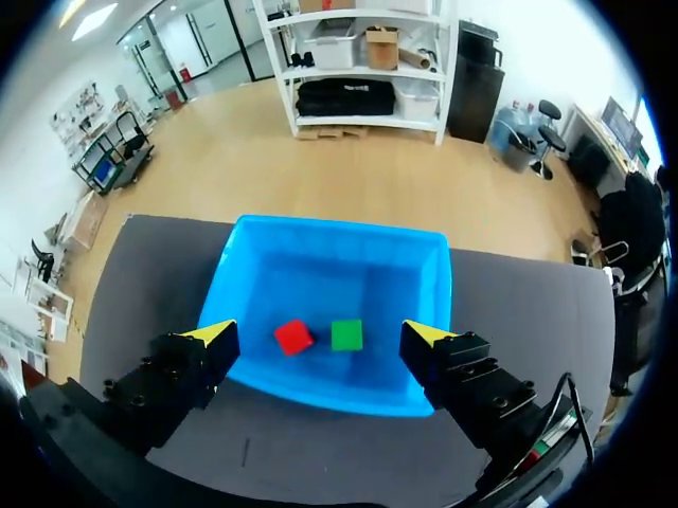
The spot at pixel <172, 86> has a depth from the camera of 2354 mm.
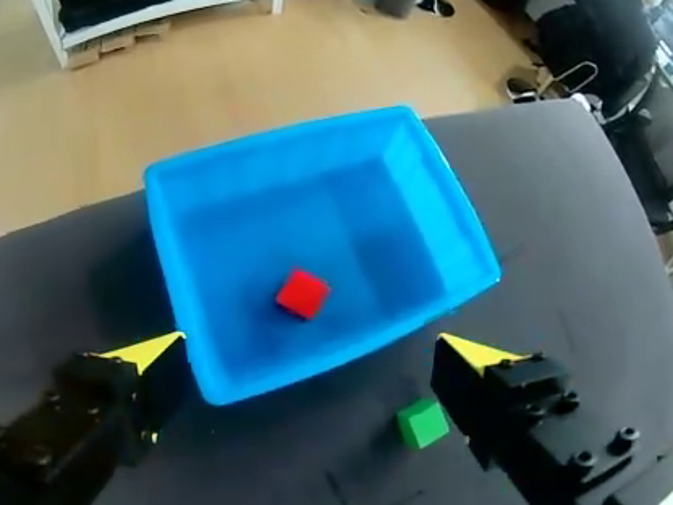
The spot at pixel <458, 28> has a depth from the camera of 1703 mm.
